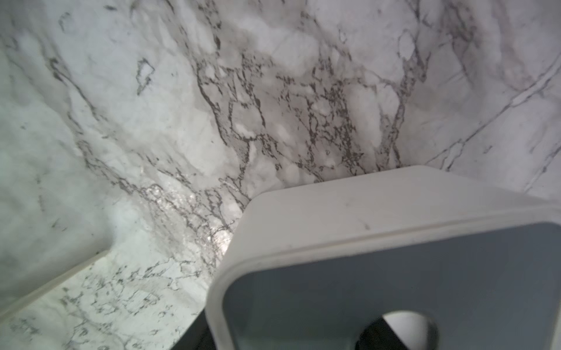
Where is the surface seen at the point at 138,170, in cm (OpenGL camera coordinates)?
(-8.1, 0.4, -10.7)

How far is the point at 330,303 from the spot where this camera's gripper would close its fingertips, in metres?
0.04

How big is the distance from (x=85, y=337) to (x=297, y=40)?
8.82 inches

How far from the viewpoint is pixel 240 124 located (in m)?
0.10

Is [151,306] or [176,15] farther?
[151,306]

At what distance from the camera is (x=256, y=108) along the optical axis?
0.10 meters

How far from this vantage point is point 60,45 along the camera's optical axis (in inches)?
3.58

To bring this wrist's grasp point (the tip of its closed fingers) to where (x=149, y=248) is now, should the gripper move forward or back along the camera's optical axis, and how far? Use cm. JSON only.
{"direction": "forward", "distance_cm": 2.4}

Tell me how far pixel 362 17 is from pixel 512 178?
12.3 centimetres

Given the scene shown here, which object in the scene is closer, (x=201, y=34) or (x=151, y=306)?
(x=201, y=34)

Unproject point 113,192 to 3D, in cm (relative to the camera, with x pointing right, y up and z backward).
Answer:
(-9.7, -0.7, -11.0)

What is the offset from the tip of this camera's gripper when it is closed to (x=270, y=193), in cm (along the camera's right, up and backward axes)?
(-0.9, 4.3, -1.3)

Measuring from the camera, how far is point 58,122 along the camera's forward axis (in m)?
0.10

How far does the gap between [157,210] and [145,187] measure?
0.045 feet

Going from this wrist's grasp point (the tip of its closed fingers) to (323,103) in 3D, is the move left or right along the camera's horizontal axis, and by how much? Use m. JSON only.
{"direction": "right", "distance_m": 0.019}

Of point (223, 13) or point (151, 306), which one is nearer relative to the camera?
point (223, 13)

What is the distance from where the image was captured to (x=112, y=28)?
3.54 inches

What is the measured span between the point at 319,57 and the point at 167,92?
77 mm

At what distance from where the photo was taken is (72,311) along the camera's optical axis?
13.0 cm

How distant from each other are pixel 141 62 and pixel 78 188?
75 mm

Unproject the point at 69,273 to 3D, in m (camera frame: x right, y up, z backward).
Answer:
(-0.133, -0.054, -0.119)

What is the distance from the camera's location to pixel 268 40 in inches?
3.67

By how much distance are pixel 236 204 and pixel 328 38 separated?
9.3cm

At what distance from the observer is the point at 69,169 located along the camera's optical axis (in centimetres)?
10.6

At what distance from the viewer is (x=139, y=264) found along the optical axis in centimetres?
12.2
